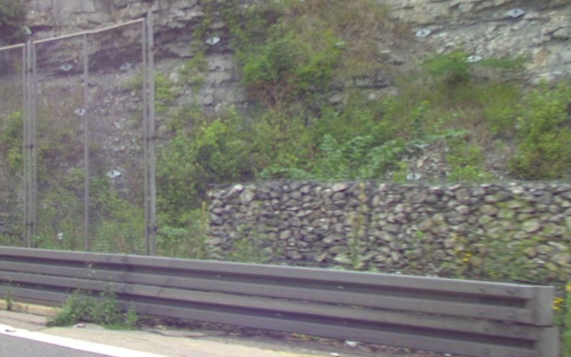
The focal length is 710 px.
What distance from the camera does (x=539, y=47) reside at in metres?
16.1

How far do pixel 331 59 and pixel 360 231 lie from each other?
8364 mm

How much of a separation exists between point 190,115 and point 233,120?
91 cm

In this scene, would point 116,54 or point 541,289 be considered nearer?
point 541,289

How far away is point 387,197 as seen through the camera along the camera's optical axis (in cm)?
839

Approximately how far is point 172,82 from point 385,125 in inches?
180

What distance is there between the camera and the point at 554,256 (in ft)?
25.0

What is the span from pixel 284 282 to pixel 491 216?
2218 millimetres

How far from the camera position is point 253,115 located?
51.9ft

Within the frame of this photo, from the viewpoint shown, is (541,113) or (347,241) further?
(541,113)

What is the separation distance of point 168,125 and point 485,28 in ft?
23.7

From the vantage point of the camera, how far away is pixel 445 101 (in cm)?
1546

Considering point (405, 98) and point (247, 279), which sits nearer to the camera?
point (247, 279)

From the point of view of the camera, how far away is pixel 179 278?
7728 millimetres

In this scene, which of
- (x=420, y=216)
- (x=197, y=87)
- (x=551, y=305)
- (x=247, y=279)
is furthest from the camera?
(x=197, y=87)

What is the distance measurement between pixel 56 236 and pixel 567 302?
806 cm

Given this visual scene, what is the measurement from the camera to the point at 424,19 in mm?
17164

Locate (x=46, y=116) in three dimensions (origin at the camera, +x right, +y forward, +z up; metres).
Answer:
(-5.14, 14.85, 1.31)

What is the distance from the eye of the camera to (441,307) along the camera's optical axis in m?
6.68

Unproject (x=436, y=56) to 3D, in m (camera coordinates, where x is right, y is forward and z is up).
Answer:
(3.11, 16.49, 2.53)

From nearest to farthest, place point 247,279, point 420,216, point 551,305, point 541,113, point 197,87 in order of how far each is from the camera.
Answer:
point 551,305
point 247,279
point 420,216
point 541,113
point 197,87

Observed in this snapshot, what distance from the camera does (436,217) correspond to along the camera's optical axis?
8132mm

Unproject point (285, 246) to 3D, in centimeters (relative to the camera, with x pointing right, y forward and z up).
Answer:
(-2, 826, -74)
